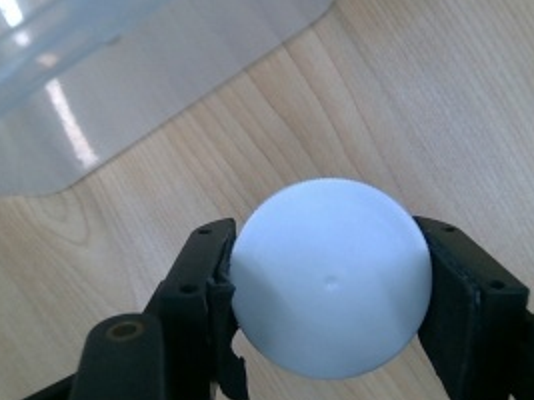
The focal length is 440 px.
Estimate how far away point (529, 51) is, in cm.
18.0
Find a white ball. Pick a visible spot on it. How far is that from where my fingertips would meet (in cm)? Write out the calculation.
Where the fingertips would meet: at (321, 245), depth: about 11.2 cm
White ball: at (331, 273), depth: about 8.4 cm
Forward = object depth - fingertip depth = 8.4 - 11.2 = -2.8 cm
Right of the fingertips: about 0.0 cm
Down from the fingertips: about 0.4 cm
Straight-line distance = sqrt(forward^2 + right^2 + down^2) = sqrt((-2.8)^2 + 0.0^2 + 0.4^2) = 2.8 cm
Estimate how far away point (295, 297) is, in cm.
8.5
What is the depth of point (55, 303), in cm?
18.5
